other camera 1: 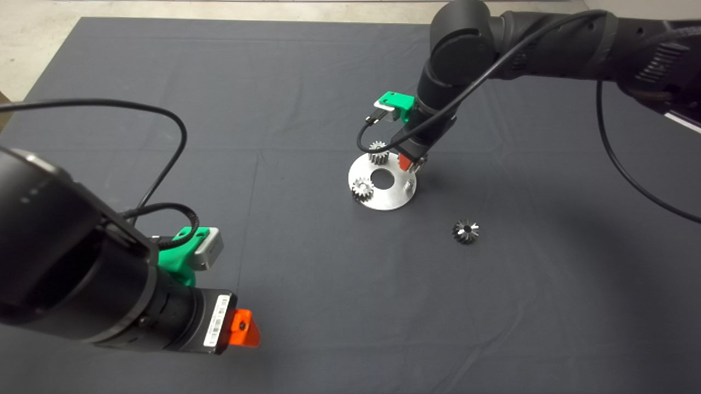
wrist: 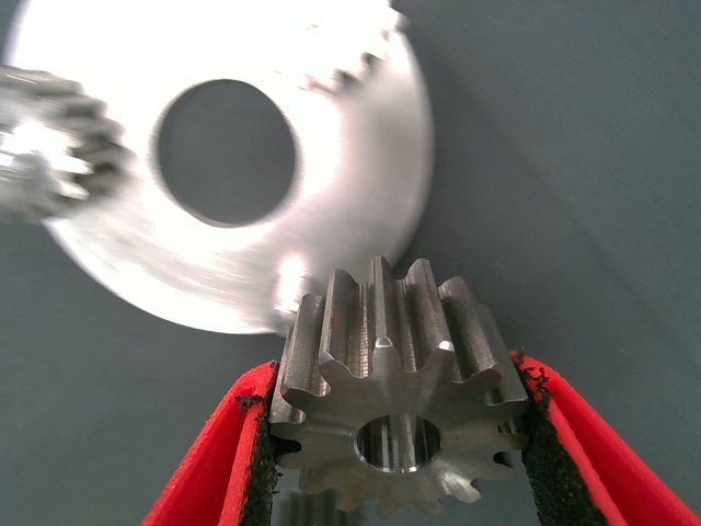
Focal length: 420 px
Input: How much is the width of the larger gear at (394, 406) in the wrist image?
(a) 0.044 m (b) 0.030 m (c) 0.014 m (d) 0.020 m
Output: (a)
